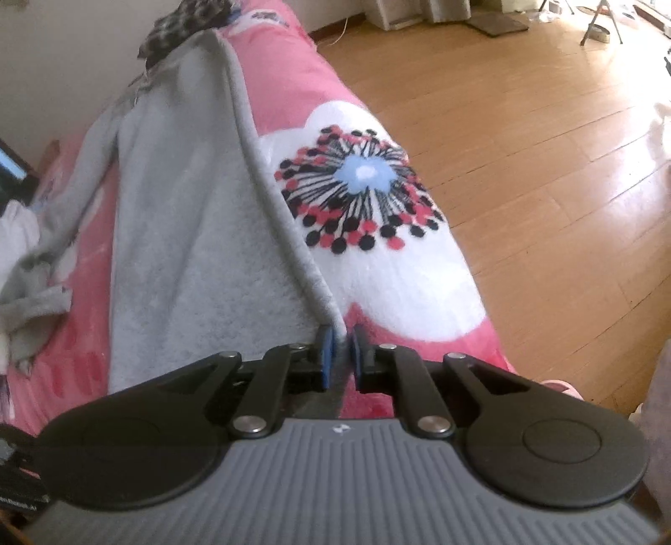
Query: Nearer to camera: the spot at (469, 146), or the spot at (200, 67)?
Result: The spot at (200, 67).
Query: Depth comparison between the spot at (238, 308) and the spot at (607, 261): which is farther?
Result: The spot at (607, 261).
Query: Quick one: depth of the spot at (250, 16)?
Result: 21.4 inches.
